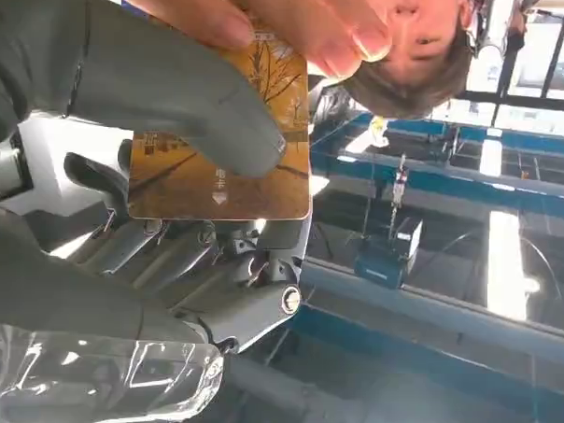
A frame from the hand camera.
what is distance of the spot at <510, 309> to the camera approximately 205.4cm
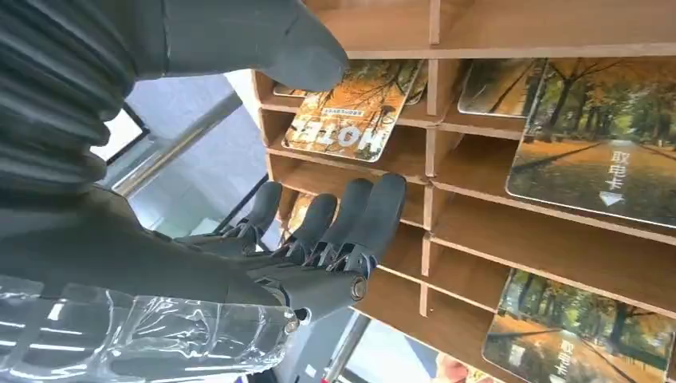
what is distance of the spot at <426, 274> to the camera approximately 16.5cm
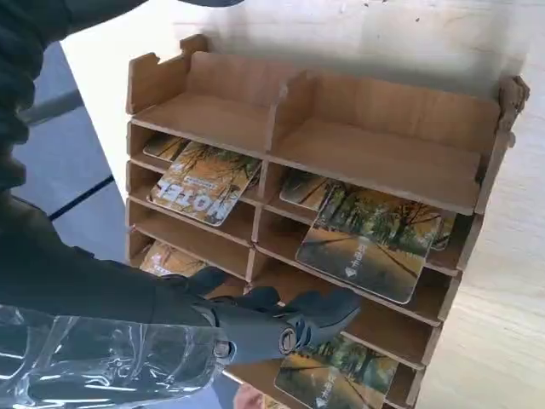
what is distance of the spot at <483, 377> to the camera approximately 31.3cm
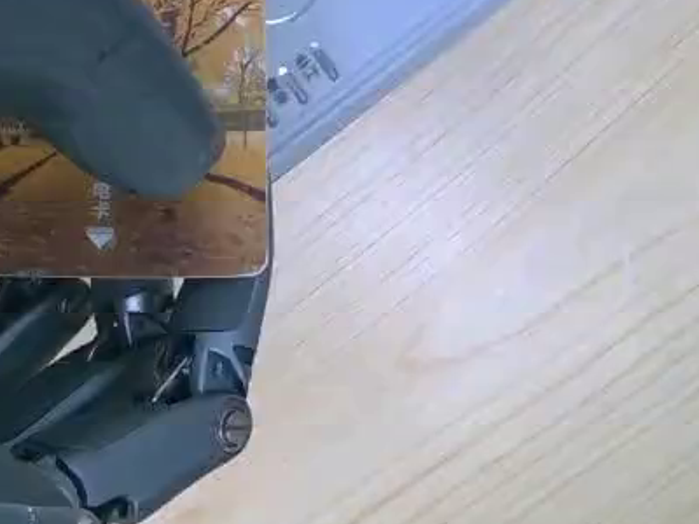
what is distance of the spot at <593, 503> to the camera approximately 24.2cm
